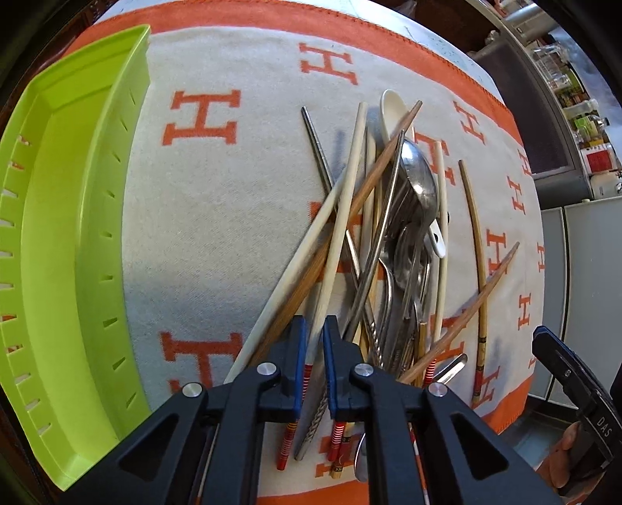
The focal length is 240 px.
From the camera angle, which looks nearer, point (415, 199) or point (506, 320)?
point (415, 199)

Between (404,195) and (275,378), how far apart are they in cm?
12.1

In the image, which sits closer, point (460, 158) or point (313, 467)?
point (313, 467)

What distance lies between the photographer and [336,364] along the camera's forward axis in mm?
83

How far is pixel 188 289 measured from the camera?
0.11 meters

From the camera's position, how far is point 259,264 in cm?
12.4

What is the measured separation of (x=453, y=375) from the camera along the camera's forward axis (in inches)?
6.25

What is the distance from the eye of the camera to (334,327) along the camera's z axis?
0.11 metres

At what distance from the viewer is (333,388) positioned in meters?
0.07

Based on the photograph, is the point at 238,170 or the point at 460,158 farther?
the point at 460,158

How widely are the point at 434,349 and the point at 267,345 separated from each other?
108 mm

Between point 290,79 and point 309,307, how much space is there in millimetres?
155

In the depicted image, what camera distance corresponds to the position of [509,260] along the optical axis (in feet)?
0.63

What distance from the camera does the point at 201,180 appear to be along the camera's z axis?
116 mm

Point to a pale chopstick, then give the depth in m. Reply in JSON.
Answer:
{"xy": [342, 218], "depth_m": 0.123}

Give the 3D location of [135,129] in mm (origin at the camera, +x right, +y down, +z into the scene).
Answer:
(-107, -82, 100)

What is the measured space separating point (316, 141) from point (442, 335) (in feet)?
0.55

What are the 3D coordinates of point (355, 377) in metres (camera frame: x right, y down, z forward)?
(0.016, 0.040, 0.074)
